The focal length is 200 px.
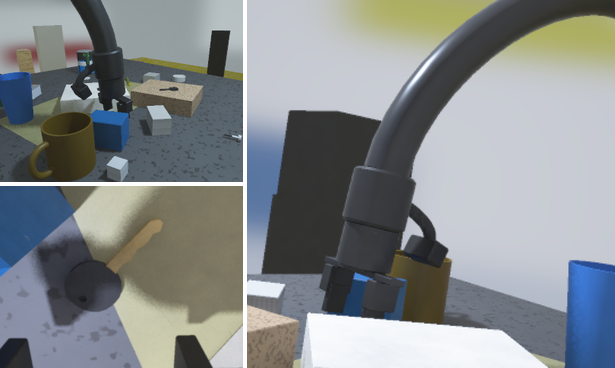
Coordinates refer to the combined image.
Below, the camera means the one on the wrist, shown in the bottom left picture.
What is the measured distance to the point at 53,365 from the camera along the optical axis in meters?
0.125

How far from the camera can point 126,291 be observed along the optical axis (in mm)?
100

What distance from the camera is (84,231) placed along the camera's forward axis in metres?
0.086

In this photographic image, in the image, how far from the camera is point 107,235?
8.6cm

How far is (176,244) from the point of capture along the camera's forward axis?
8.9cm

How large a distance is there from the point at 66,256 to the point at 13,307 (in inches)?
1.60

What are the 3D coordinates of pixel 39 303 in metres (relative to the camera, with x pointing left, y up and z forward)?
(0.041, -0.013, 0.103)

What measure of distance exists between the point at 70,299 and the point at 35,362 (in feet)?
0.177

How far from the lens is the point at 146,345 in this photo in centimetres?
11.7

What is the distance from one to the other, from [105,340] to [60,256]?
0.054 meters

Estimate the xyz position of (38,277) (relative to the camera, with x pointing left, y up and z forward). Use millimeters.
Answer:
(40, 0, 97)

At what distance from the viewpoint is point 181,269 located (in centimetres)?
9.4

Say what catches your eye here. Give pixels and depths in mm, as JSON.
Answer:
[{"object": "key", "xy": [104, 275], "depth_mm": 92}]

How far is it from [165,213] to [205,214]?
0.055 ft

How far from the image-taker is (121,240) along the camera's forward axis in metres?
0.088
